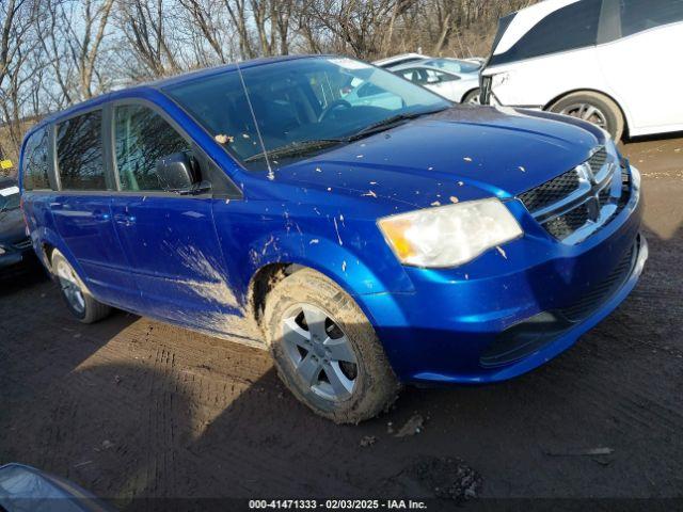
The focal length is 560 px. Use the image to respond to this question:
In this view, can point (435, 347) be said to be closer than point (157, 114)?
Yes

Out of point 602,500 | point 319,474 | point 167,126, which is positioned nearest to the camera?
point 602,500

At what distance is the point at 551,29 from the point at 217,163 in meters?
5.22

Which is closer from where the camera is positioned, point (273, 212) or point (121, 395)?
point (273, 212)

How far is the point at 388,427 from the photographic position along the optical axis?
8.99 feet

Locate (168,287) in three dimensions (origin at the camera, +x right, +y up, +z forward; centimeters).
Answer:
(-109, -20, 349)

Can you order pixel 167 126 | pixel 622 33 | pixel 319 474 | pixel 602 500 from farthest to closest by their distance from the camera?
pixel 622 33, pixel 167 126, pixel 319 474, pixel 602 500

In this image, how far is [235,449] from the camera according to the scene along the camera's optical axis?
9.36 feet

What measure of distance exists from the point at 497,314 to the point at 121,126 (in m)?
2.72

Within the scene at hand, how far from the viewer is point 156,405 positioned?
3.47 meters

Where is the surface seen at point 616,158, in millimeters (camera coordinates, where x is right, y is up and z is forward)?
(1472, 523, 2975)

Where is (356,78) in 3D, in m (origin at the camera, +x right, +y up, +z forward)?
(0.11, 1.23, 3.84)

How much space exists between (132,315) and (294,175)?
10.8ft

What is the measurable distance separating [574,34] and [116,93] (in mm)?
5081

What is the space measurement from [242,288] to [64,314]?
382 cm

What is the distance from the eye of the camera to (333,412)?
9.20 ft

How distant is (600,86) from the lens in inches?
238

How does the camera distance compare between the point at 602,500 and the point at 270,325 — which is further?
the point at 270,325

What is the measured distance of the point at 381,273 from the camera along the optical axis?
225cm

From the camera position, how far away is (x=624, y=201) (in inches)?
110

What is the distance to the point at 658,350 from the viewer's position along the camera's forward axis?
9.32ft

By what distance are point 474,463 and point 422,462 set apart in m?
0.23

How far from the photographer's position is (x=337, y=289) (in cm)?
246
